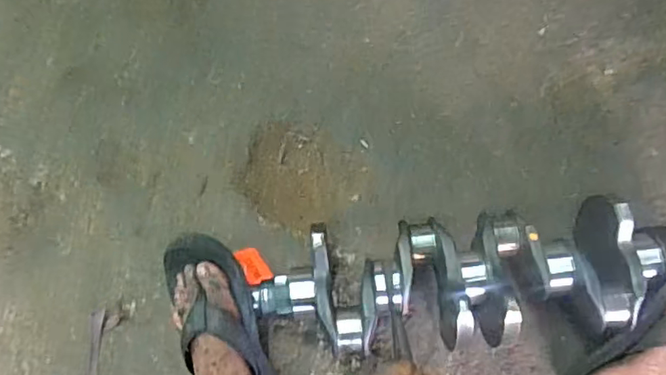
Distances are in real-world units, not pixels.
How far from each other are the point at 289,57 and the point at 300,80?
1.93 inches

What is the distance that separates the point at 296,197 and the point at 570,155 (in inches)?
16.44

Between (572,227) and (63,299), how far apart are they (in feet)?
2.346

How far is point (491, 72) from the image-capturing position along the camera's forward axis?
0.869m

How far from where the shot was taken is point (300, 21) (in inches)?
36.00

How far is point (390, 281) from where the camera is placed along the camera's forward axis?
2.109 feet

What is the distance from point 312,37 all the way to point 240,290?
46.3cm

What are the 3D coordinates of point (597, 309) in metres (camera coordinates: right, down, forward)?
(0.300, 0.137, 0.631)

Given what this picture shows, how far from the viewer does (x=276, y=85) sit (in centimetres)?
87.1

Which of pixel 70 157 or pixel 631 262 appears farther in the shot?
pixel 70 157

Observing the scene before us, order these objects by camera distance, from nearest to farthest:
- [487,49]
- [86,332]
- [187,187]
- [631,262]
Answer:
[631,262] < [86,332] < [187,187] < [487,49]

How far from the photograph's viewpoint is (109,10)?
939mm

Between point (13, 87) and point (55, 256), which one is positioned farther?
point (13, 87)

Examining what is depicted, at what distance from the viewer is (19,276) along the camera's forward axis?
757mm

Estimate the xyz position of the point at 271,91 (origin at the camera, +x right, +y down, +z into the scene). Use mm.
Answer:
(-99, -155, 868)

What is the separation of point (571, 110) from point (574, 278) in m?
0.318

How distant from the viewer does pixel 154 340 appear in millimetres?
723

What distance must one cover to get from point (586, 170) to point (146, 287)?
2.154 ft

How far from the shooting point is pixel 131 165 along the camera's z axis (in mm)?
821

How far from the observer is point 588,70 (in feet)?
2.904

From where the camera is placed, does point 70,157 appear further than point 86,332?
Yes

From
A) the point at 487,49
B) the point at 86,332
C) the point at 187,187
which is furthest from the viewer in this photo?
the point at 487,49

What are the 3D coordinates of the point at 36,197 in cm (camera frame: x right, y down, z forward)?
(-45.2, 1.5, 81.0)
